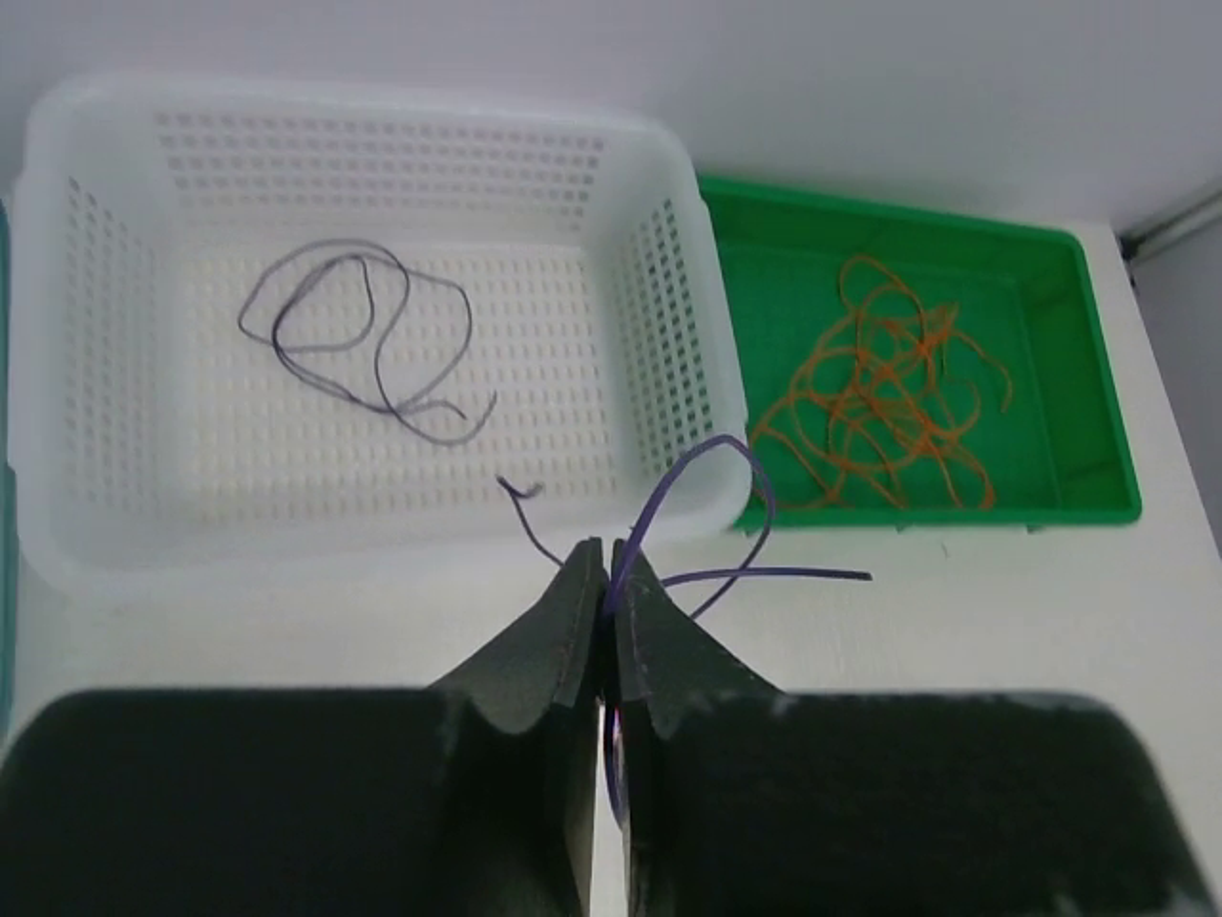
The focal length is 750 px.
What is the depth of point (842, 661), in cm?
52.2
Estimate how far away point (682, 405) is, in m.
0.456
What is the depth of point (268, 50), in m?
0.376
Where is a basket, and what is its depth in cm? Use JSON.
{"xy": [176, 463], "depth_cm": 42.3}
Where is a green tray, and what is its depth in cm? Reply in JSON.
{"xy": [1054, 453], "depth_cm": 61.5}
